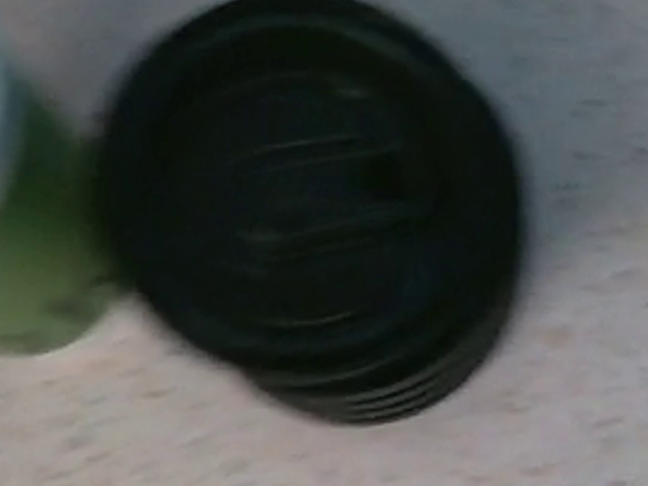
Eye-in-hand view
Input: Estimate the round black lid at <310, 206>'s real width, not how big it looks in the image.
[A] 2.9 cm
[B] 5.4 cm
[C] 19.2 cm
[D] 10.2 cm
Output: D
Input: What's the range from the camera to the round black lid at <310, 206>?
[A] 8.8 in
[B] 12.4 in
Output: A
